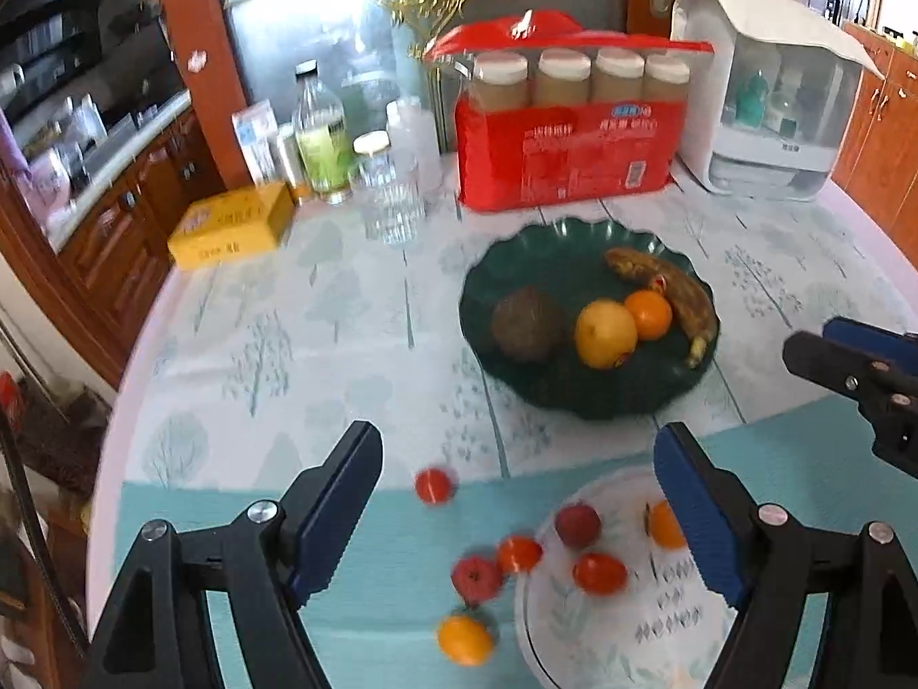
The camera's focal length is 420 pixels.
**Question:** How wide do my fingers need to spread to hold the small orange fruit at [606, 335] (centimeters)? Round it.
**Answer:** 5 centimetres

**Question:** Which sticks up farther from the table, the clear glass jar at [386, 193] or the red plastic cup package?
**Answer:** the red plastic cup package

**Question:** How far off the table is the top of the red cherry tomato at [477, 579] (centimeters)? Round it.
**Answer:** 3 centimetres

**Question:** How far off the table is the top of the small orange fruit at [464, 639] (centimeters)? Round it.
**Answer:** 3 centimetres

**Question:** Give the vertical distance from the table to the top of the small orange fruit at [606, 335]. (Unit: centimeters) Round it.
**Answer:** 5 centimetres

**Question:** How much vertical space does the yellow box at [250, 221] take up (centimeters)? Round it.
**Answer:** 5 centimetres

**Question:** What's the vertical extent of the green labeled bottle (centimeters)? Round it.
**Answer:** 18 centimetres

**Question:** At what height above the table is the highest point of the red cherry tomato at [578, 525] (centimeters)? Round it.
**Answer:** 3 centimetres

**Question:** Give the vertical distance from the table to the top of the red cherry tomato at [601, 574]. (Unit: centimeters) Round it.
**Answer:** 3 centimetres

